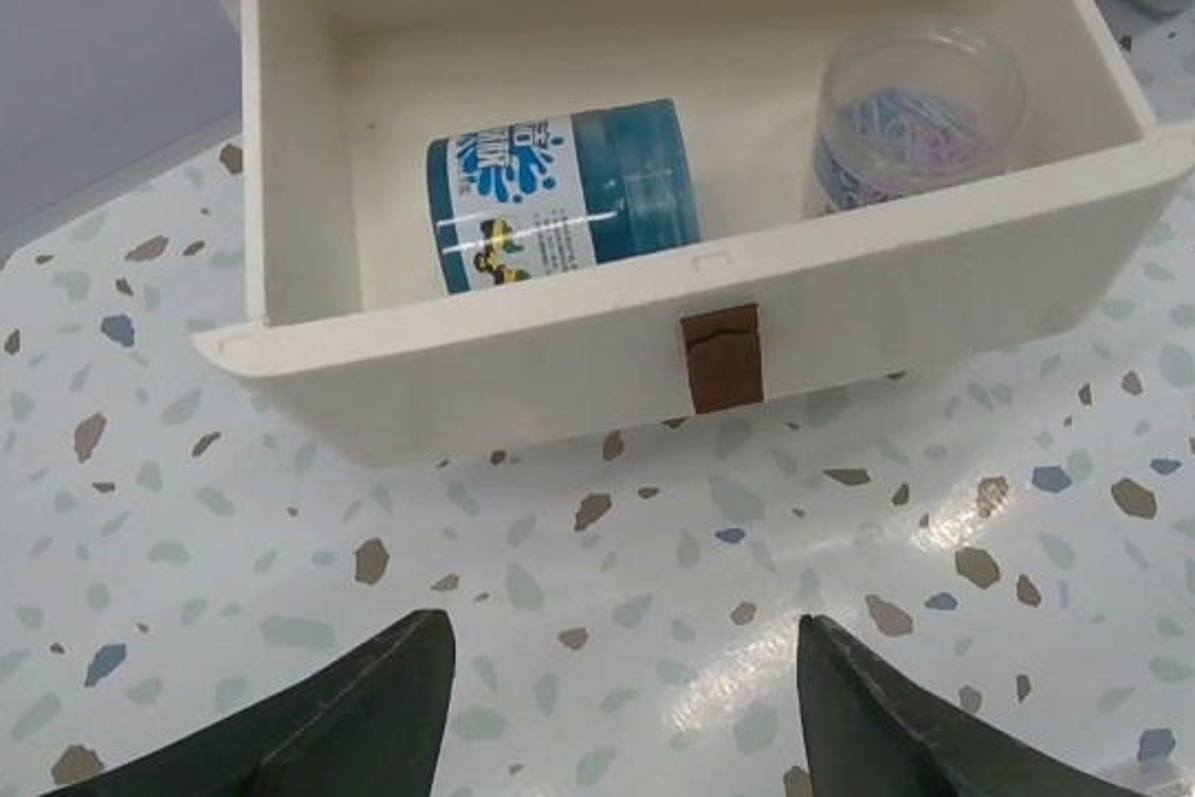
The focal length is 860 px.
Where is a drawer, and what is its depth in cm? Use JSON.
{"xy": [379, 56], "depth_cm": 32.0}
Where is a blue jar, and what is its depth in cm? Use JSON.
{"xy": [551, 197], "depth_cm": 23.6}
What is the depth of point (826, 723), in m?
0.124
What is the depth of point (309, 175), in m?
0.268
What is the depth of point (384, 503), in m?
0.354
